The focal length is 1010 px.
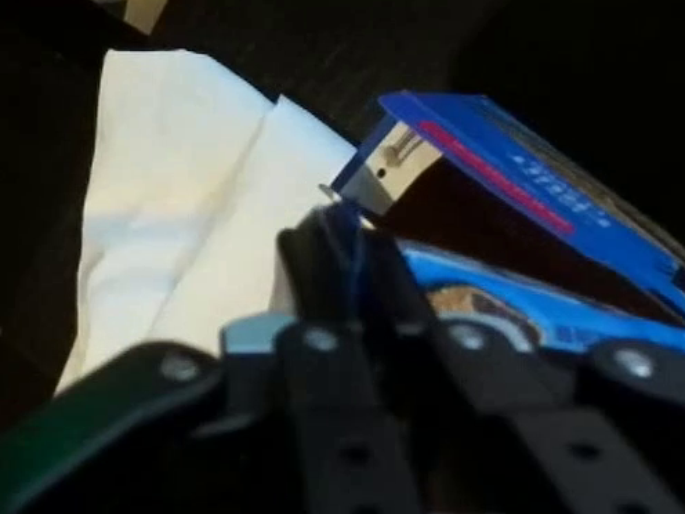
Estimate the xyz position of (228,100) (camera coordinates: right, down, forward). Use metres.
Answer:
(-0.053, -0.073, 0.468)

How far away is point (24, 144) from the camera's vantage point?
84.6 centimetres

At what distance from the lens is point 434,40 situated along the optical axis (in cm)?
45.1

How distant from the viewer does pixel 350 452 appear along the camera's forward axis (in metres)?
0.10

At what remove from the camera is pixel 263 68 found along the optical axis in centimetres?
47.2

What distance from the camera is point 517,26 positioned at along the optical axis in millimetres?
442

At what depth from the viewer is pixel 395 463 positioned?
101 mm

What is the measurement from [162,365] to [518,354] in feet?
0.15

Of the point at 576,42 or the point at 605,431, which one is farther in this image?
the point at 576,42

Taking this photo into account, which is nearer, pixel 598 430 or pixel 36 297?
pixel 598 430

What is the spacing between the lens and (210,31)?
1.563ft

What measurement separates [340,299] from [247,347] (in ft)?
0.06

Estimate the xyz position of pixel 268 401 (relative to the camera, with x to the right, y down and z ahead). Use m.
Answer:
(-0.009, 0.017, 0.125)

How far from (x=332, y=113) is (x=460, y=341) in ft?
1.12

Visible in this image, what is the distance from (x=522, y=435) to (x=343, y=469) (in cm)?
1.9

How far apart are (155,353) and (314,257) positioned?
0.04 m

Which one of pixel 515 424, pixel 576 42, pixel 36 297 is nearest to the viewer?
pixel 515 424

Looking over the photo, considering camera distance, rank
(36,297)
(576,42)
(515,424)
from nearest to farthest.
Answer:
1. (515,424)
2. (576,42)
3. (36,297)

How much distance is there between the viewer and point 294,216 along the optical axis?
17.82 inches

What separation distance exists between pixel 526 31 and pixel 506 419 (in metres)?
0.35

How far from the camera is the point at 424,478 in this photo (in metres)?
0.14

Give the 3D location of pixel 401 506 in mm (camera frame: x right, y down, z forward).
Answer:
(5, 22, 95)
